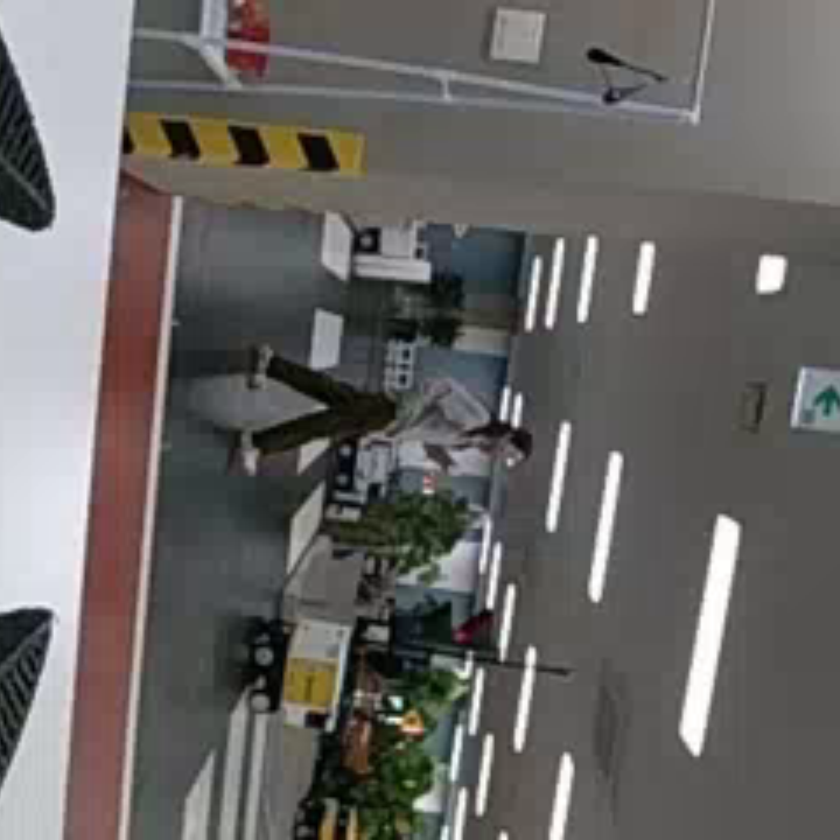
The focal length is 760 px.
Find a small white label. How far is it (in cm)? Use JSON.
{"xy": [831, 390], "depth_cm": 278.1}
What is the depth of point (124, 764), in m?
3.263
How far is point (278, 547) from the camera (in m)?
6.210
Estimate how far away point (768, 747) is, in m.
3.257
